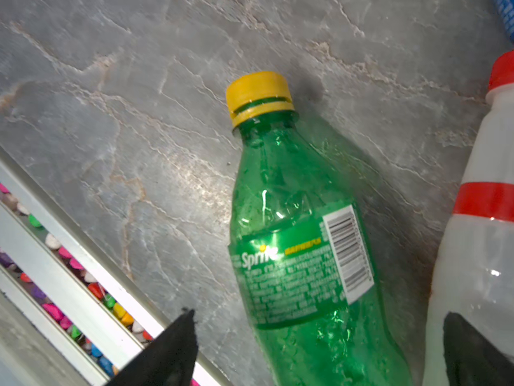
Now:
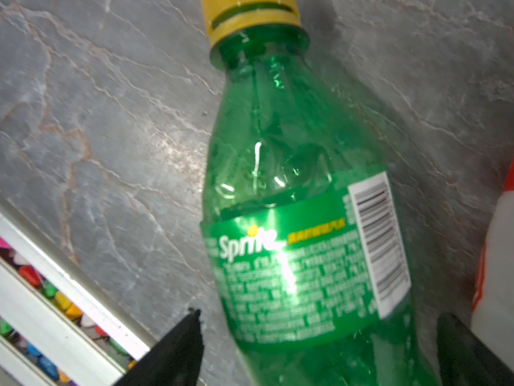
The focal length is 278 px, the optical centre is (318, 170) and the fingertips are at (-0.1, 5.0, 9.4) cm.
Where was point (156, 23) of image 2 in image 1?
[194, 100]
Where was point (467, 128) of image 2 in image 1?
[428, 168]
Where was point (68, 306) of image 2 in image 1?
[123, 314]
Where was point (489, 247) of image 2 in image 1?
[439, 258]
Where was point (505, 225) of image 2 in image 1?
[451, 242]
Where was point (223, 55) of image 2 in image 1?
[241, 131]
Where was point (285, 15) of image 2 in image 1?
[281, 104]
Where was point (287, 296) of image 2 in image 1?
[285, 290]
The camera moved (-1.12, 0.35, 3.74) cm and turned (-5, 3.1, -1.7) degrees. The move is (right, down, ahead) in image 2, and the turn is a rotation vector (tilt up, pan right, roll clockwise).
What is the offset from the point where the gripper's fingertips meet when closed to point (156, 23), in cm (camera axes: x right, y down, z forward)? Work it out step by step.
Match in image 1: (194, 100)
Lens distortion: small
With the camera's turn undone = (194, 100) rotated by (5, -3.1, 1.7) degrees = (174, 67)
Parallax in y = 67 - 23 = 44 px
Pixels from centre = 67 - 170 = -103 px
Depth = (focal length * move down - pixels from centre * move ahead) / parallax = (278 * 0.35 - (-103) * 3.74) / 44 = (97.3 - (-385.22)) / 44 = 482.52 / 44 = 11.0 cm
Right of the camera ≈ -6.5 cm
Down from the camera ≈ -5.5 cm
From the fingertips = (right, down, depth) - fingertips = (-6.5, -5.5, 11.0) - (-0.1, 5.0, 9.4) = (-6.4, -10.5, 1.6) cm
Would the fingertips close on that exact spot? no
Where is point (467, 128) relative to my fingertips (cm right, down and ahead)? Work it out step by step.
Match in image 1: (428, 168)
Lens distortion: small
With the camera's turn undone = (428, 168) rotated by (5, -3.1, 1.7) degrees = (412, 147)
Parallax in x = 412 - 467 = -55 px
Pixels from centre = 412 - 318 = 94 px
Depth = (focal length * move right - pixels from centre * move ahead) / parallax = (278 * (-1.12) - 94 * 3.74) / (-55) = (-311.36 - 351.56) / (-55) = -662.92 / (-55) = 12.1 cm
Right of the camera = (x - centre x) * depth / focal length = (467 - 318) * 12.1 / 278 = 6.5 cm
Down from the camera = (y - centre y) * depth / focal length = (128 - 170) * 12.1 / 278 = -1.8 cm
From the fingertips = (right, down, depth) - fingertips = (6.5, -1.8, 12.1) - (-0.1, 5.0, 9.4) = (6.6, -6.8, 2.7) cm
Would the fingertips close on that exact spot? no
